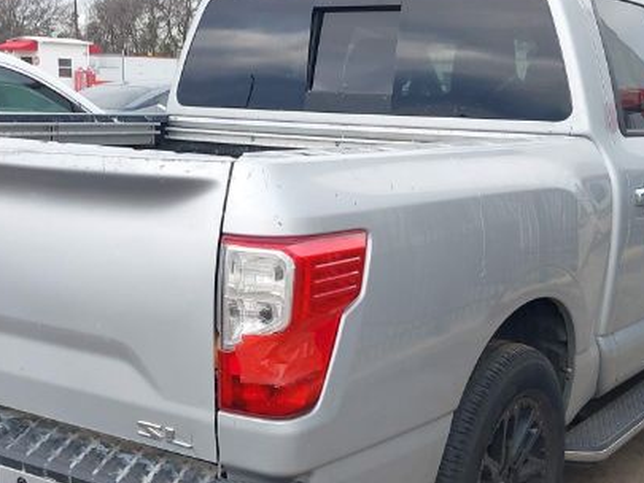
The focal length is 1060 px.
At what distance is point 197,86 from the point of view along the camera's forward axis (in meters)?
4.68

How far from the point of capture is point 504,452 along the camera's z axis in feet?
10.3

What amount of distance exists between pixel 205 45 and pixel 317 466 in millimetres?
2815

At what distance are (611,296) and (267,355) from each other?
1890 mm

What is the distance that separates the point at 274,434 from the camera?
219 cm

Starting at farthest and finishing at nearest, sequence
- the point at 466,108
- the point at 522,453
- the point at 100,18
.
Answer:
the point at 100,18
the point at 466,108
the point at 522,453

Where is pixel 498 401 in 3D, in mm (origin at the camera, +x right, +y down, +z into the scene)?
(476, 434, 2904)

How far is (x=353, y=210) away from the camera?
231 centimetres

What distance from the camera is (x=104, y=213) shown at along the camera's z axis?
7.60ft

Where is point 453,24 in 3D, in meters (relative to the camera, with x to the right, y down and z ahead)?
(0.48, -0.79, 3.97)

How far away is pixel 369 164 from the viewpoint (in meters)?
2.48

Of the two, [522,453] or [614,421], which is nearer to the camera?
[522,453]

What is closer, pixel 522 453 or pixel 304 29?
pixel 522 453

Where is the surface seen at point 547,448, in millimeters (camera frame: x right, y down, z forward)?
(703, 650, 3354)

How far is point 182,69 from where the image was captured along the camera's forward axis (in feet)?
15.6

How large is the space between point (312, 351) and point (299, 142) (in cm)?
199

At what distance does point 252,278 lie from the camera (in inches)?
84.9

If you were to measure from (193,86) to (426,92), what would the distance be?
1202mm

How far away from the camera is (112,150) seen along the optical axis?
2374 mm

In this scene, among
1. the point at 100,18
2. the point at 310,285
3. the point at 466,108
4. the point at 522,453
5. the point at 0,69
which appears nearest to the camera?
the point at 310,285

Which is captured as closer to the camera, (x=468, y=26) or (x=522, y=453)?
(x=522, y=453)

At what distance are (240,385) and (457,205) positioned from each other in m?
0.79

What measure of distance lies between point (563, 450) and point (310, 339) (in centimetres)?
155
